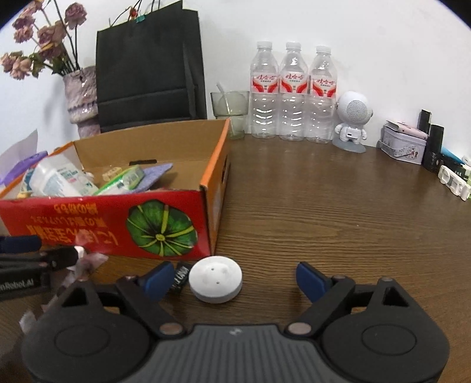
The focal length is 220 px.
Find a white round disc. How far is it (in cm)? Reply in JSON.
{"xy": [215, 283], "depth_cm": 15.5}
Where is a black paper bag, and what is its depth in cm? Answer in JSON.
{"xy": [150, 68], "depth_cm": 36.0}
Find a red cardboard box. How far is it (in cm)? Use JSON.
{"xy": [118, 224], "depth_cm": 15.9}
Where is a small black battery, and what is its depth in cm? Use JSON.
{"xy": [180, 277], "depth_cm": 16.7}
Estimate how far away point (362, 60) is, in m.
0.359
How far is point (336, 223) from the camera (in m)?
0.223
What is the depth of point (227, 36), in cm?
39.1
